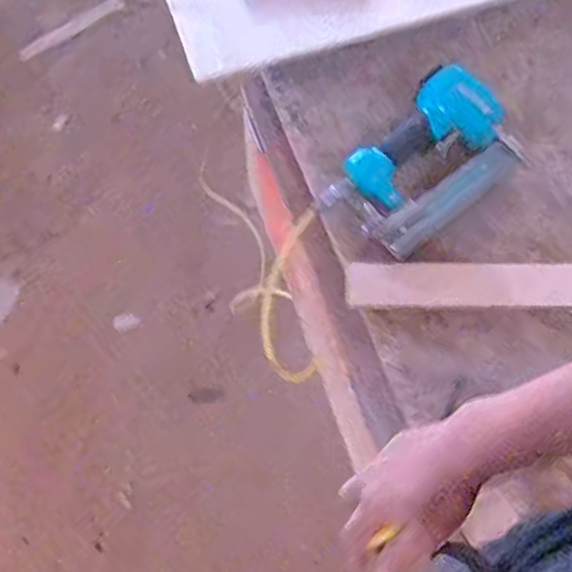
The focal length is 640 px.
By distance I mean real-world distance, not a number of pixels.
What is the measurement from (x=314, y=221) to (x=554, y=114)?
0.973 ft

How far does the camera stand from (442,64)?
77.2 cm

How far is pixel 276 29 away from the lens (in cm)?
87.9

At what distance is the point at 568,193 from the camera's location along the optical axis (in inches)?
28.85

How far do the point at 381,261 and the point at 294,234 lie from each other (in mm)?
106

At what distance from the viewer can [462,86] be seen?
0.73 meters

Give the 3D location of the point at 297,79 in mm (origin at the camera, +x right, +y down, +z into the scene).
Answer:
(16, -275, 861)

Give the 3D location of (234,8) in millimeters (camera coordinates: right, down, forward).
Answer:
(-69, -372, 874)

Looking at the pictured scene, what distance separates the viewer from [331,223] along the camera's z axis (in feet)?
2.40

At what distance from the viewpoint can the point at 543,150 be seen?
0.72 metres

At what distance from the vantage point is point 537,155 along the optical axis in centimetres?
72.2

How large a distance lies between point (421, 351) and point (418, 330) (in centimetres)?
2.2

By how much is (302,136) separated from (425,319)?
28.5 cm

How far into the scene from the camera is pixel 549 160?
2.348 feet

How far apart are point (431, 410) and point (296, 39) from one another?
53.8 centimetres

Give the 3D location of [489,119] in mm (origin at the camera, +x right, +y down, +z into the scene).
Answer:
(237, -194, 730)

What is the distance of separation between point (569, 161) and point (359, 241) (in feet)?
0.85

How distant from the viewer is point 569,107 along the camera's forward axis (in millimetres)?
671
